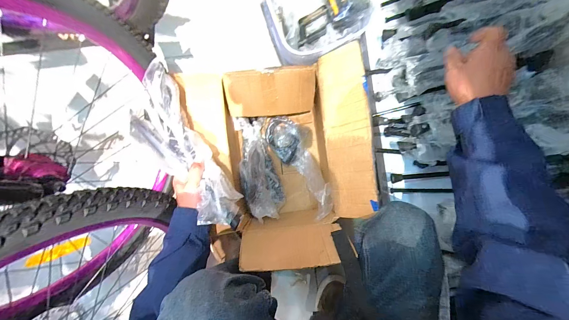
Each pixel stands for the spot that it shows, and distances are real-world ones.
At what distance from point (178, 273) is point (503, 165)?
0.520 metres

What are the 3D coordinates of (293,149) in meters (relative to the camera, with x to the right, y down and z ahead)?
(0.028, -0.033, 0.740)

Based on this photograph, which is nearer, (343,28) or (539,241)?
(539,241)

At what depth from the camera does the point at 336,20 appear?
0.543 meters

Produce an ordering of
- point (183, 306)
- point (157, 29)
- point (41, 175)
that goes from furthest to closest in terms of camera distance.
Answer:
point (157, 29) → point (41, 175) → point (183, 306)

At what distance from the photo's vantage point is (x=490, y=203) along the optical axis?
0.330 meters

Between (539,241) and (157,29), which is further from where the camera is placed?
(157,29)

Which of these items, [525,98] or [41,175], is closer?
[41,175]

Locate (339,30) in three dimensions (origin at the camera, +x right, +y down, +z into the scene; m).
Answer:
(0.132, -0.306, 0.574)

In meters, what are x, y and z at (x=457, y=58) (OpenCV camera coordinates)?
(0.292, -0.171, 0.408)

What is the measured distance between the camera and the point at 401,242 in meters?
0.439

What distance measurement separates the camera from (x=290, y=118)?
0.746 meters

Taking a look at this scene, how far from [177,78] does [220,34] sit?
1.020ft

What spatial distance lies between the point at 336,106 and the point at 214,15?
514 millimetres

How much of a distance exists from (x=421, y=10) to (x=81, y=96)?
0.964 meters

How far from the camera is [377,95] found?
58.6 cm

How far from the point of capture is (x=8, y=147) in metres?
0.405

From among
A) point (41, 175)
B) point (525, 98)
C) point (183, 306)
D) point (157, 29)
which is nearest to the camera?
point (183, 306)

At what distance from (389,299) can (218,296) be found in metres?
0.304

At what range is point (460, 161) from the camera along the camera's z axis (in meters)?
0.378

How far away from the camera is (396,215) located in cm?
45.8

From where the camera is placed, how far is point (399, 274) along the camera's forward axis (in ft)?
1.405

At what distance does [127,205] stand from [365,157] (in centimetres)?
45.3
